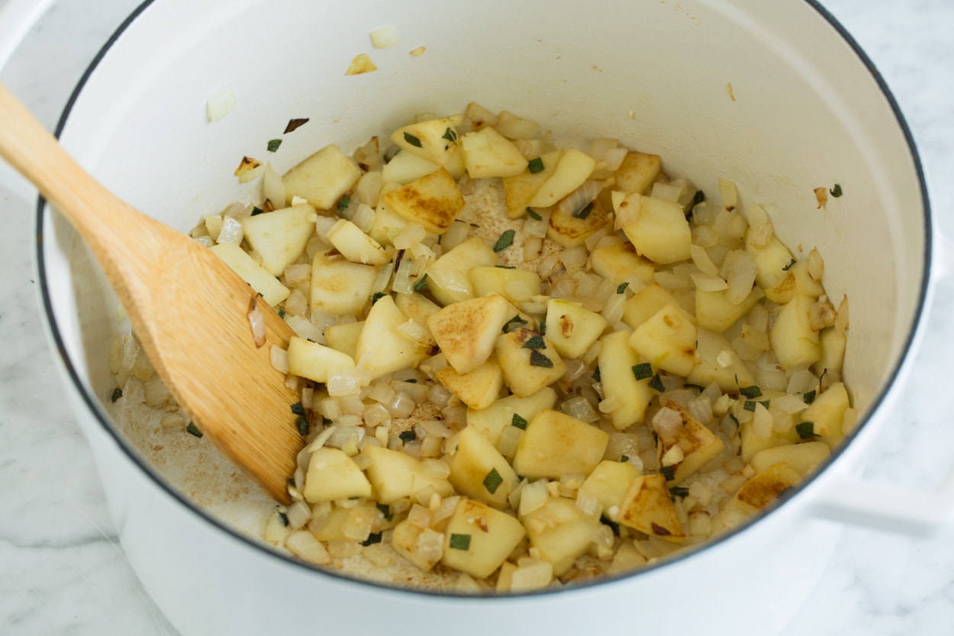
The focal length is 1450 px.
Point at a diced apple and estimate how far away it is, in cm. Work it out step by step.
Pixel: (622, 380)
Opposite edges: (611, 334), (633, 423)
Span in pixels = √((633 - 611)² + (423 - 334)²) = 92 px
Real span ≈ 2.8 cm
Depth = focal length × real span / span in pixels = 1450 × 2.8 / 92 = 44.1 cm
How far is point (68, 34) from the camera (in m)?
0.531
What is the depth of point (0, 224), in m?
0.489
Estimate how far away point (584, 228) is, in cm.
47.9
